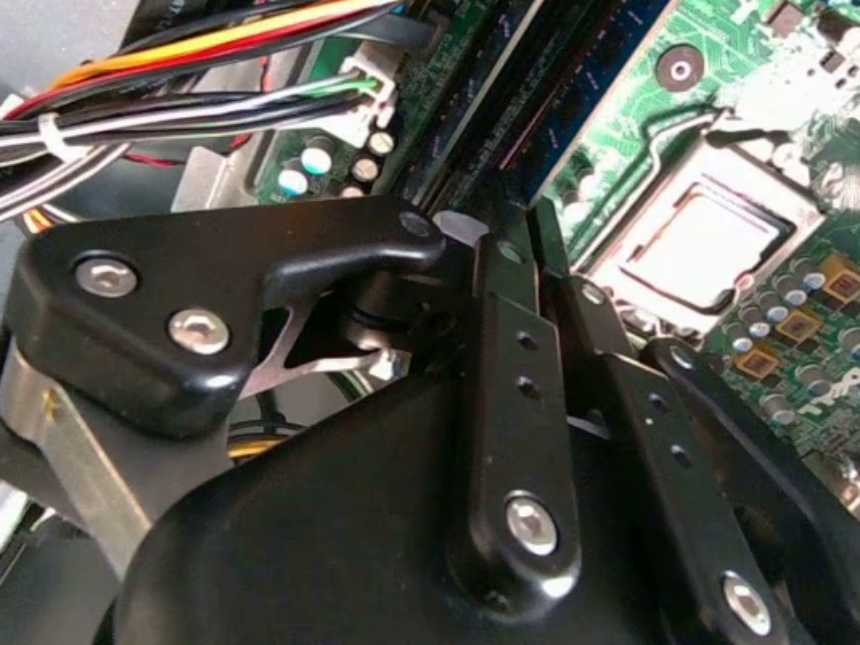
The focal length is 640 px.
From where the picture was taken, the processor socket seen at 717,225 is about 18 cm away.
A gripper closing on the processor socket seen at 717,225 needs an opening of about 5 cm.
